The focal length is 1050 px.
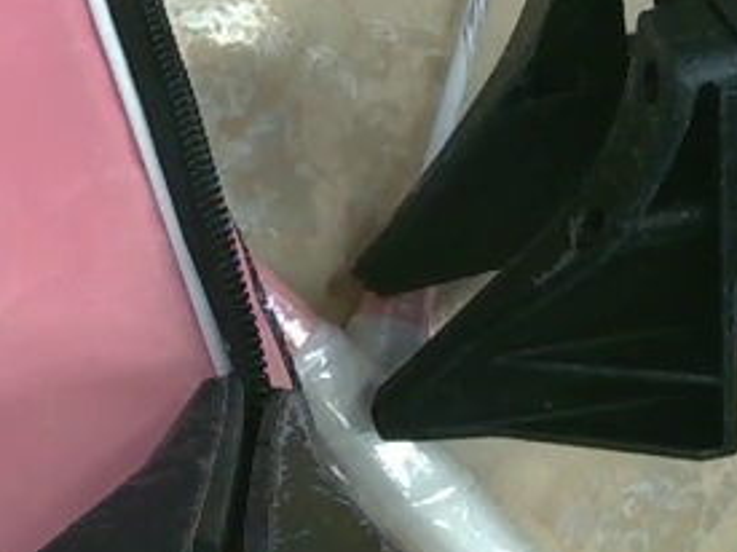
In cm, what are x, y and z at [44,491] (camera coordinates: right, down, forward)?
(-4.6, 3.1, 14.7)

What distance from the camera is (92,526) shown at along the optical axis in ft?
0.307

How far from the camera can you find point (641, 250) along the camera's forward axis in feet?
0.672

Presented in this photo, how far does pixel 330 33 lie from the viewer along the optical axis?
317 mm

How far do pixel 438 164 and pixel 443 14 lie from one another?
8.1 cm

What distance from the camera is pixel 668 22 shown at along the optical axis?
0.180 m

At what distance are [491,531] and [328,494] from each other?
7.00 inches

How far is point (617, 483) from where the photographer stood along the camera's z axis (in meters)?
0.344

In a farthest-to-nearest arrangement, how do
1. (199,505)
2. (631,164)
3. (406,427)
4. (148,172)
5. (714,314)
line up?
(406,427), (714,314), (631,164), (148,172), (199,505)

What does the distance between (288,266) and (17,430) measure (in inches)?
6.28

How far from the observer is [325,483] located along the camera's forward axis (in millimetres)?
107

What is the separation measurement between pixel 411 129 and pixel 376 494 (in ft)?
0.384

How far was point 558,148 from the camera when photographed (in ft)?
0.888

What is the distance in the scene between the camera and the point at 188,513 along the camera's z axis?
3.80 inches

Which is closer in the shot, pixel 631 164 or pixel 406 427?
pixel 631 164

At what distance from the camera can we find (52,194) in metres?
0.151

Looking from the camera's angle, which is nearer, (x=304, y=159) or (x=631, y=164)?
(x=631, y=164)

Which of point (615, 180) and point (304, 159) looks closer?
point (615, 180)

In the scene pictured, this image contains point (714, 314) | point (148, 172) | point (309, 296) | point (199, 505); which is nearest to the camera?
point (199, 505)

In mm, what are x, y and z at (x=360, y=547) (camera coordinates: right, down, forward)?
(-1, 23, 90)

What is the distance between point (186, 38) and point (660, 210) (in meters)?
0.156

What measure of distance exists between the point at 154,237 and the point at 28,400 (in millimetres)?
30

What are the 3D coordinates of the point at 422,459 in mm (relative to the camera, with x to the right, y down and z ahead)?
(13, 46, 269)
